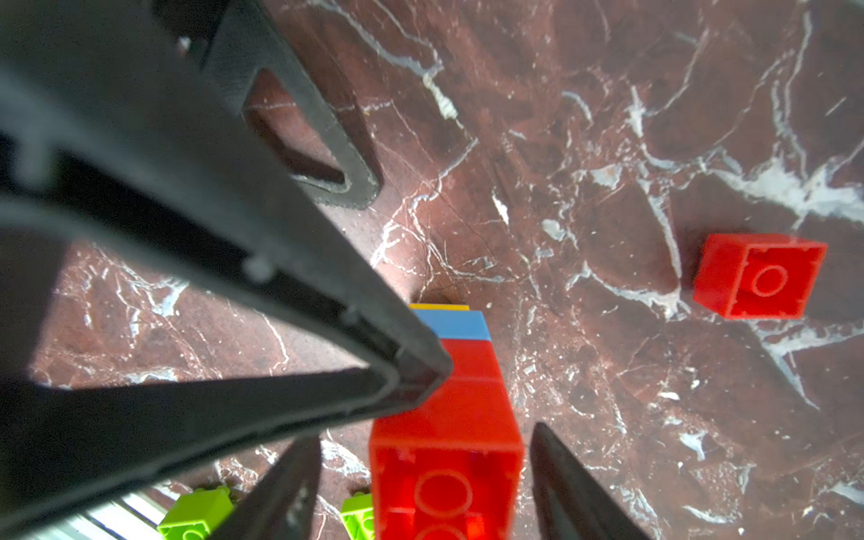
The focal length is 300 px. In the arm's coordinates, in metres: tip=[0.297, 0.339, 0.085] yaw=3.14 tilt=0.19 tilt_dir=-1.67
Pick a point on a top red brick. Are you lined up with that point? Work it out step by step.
Top red brick: at (444, 443)
Going straight down, the gripper lands at: (427, 437)
Gap right in the image ~ 0.003 m
Gap up in the image ~ 0.023 m
Image right, in the arm's axes = (cos(yaw), sin(yaw)) = (cos(3.14), sin(3.14)) = (-1.000, 0.002)
Image up, in the arm's axes = (-sin(yaw), cos(yaw)) = (-0.002, -1.000)
Move = gap right * image right + gap up * image up = 0.003 * (-1.000, 0.002) + 0.023 * (-0.002, -1.000) = (-0.003, -0.023) m
New position = tip + move = (0.297, 0.339) + (-0.003, -0.023) = (0.294, 0.316) m
Distance to move = sqrt((-0.003)**2 + (-0.023)**2) = 0.023 m
Lined up (within 0.02 m)? 0.023 >= 0.02, so no
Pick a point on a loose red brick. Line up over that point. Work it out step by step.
Loose red brick: at (759, 278)
Going straight down, the gripper lands at: (427, 437)
Gap right in the image ~ 0.145 m
Gap up in the image ~ 0.034 m
Image right, in the arm's axes = (cos(yaw), sin(yaw)) = (cos(3.14), sin(3.14)) = (-1.000, 0.002)
Image up, in the arm's axes = (-sin(yaw), cos(yaw)) = (-0.002, -1.000)
Move = gap right * image right + gap up * image up = 0.145 * (-1.000, 0.002) + 0.034 * (-0.002, -1.000) = (-0.145, -0.034) m
New position = tip + move = (0.297, 0.339) + (-0.145, -0.034) = (0.152, 0.305) m
Distance to move = sqrt((-0.145)**2 + (-0.034)**2) = 0.149 m
Lined up already (within 0.02 m)? 0.149 >= 0.02, so no
